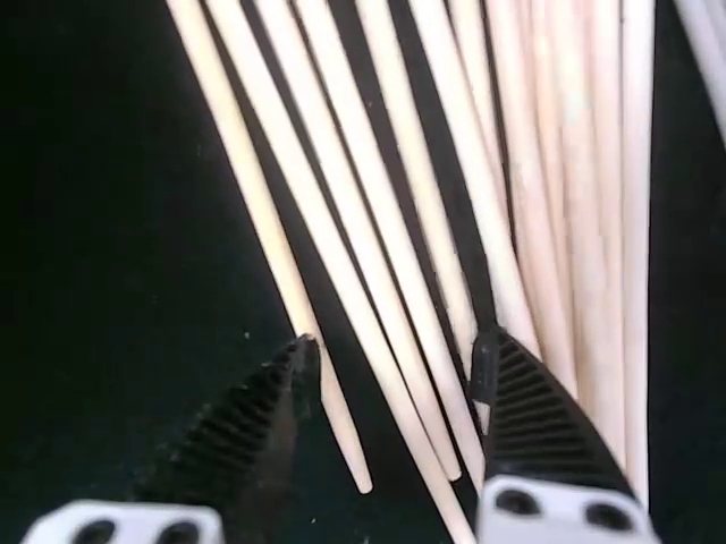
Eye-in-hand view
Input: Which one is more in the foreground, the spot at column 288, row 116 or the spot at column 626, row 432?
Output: The spot at column 288, row 116
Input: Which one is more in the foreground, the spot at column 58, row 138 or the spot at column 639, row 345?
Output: The spot at column 58, row 138
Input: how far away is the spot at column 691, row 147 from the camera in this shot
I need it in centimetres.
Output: 11.3cm
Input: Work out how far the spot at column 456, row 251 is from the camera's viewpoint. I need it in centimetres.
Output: 12.6cm
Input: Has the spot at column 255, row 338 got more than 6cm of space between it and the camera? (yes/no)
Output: Yes
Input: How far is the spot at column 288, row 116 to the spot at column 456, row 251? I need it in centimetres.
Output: 5.1cm
